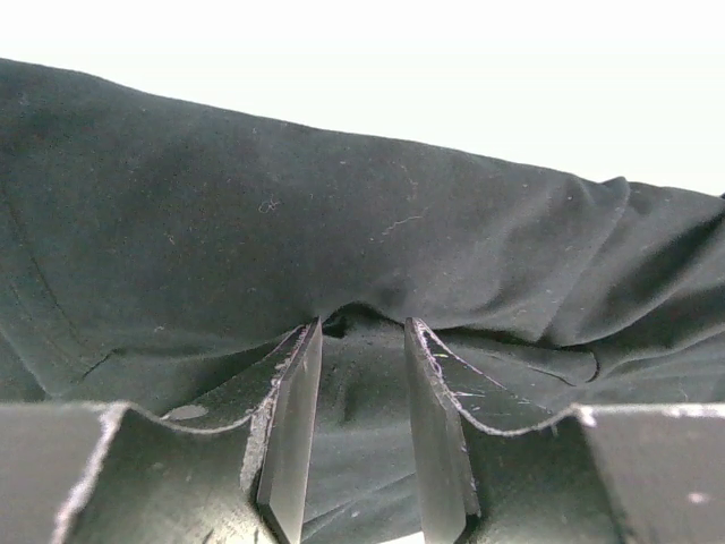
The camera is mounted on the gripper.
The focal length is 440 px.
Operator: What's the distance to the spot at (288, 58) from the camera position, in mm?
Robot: I'd estimate 129 millimeters.
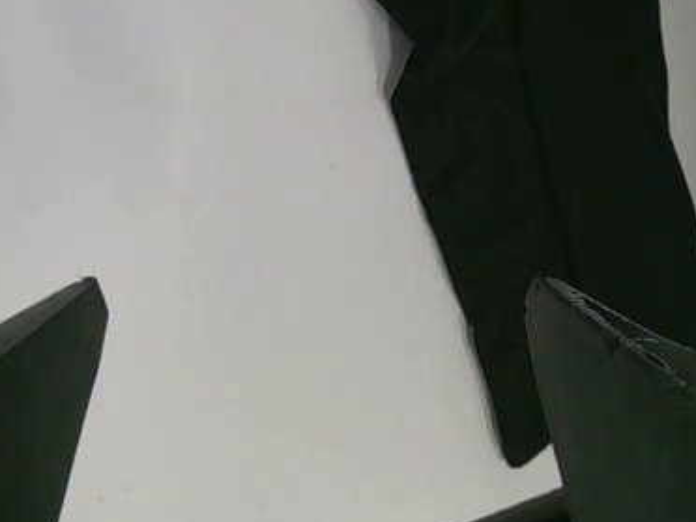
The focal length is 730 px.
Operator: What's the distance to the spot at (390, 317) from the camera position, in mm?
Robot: I'd estimate 450 millimeters.
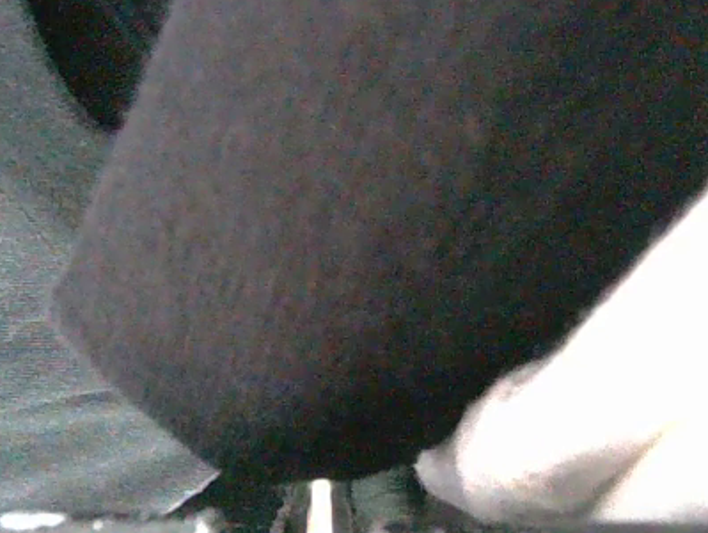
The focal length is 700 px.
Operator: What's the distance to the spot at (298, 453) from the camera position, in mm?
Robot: I'd estimate 78 millimeters.
